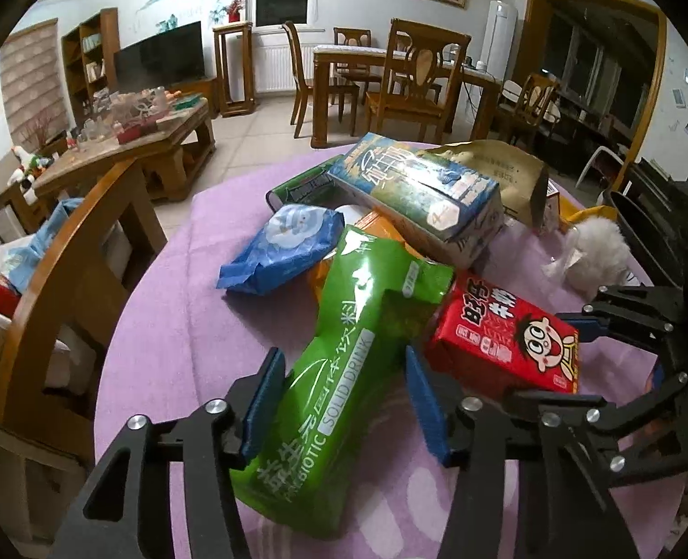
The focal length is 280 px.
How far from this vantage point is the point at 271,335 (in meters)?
0.152

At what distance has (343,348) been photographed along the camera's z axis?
0.364ft

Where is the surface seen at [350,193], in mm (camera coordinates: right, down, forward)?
(4, -63, 198)

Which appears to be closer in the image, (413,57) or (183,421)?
(183,421)

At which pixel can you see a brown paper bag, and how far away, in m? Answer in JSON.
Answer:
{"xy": [496, 172], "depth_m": 0.167}

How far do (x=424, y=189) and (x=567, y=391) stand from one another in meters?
0.144

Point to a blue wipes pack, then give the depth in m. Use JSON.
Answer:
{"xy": [283, 249], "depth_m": 0.168}

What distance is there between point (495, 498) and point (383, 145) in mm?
210

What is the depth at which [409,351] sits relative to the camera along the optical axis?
11.4 cm

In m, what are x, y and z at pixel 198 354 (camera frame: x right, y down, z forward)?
(-0.083, 0.042, 0.140)

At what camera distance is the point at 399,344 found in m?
0.122

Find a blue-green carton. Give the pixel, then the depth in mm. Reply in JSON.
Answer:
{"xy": [419, 195], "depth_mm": 159}

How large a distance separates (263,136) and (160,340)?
2478 mm

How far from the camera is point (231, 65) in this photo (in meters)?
2.404

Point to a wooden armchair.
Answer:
(79, 263)

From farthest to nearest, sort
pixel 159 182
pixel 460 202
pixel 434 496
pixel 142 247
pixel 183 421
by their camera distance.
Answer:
pixel 159 182
pixel 142 247
pixel 460 202
pixel 434 496
pixel 183 421

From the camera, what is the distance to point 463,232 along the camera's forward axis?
14.2cm

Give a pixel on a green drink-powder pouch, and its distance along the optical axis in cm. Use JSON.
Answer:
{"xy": [351, 367], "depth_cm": 10.6}

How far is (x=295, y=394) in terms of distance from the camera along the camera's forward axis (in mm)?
103

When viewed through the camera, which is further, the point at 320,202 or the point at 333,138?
the point at 333,138

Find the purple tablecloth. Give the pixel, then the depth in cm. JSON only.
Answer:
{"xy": [179, 308], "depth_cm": 15.7}

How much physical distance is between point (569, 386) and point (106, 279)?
950 millimetres

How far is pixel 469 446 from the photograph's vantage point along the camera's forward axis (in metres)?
0.060
